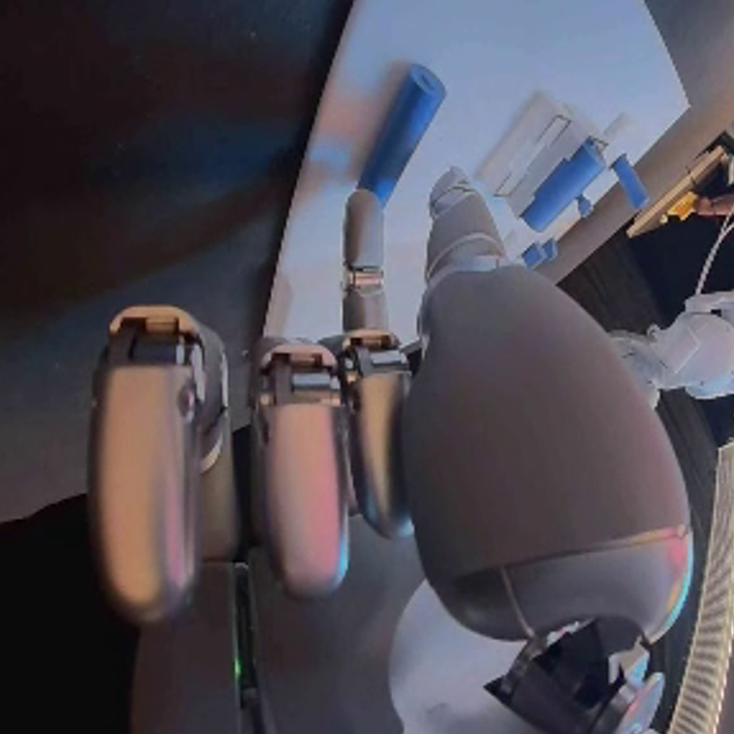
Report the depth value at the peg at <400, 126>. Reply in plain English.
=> The distance between the lens and the peg at <400, 126> is 3.9 inches.
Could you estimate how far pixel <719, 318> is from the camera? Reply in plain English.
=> The distance between the camera and pixel <719, 318> comes out to 10.7 inches.
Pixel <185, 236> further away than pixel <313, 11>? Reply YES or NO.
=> YES
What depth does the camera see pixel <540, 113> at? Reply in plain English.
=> Pixel <540, 113> lies at roughly 5.2 inches from the camera.
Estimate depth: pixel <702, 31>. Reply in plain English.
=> The photo places pixel <702, 31> at a depth of 4.6 inches.
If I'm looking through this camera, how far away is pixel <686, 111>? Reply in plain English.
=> Measured from the camera, pixel <686, 111> is 8.8 inches away.
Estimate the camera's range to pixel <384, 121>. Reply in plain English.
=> From where the picture was taken, pixel <384, 121> is about 4.4 inches away.
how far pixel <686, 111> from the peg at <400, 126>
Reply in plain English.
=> The Euclidean distance from pixel <686, 111> to the peg at <400, 126> measures 15.4 inches.
